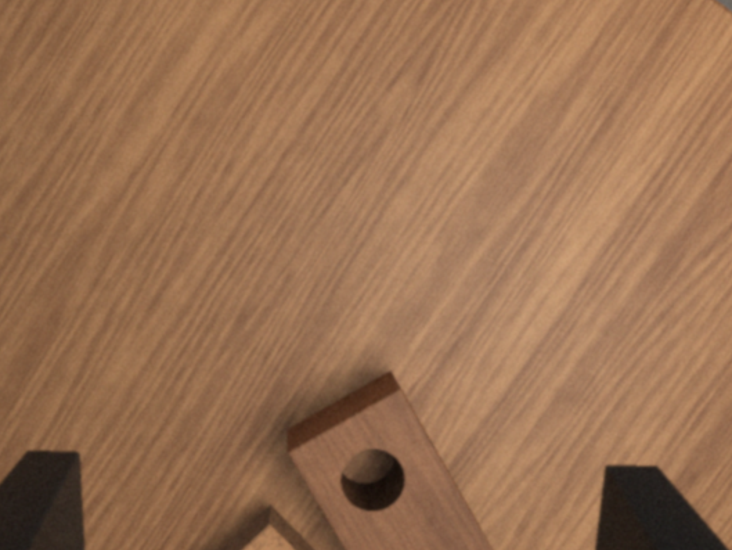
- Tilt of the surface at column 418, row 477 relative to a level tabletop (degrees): 0°
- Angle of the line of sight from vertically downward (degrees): 7°
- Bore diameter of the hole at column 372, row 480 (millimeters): 25mm
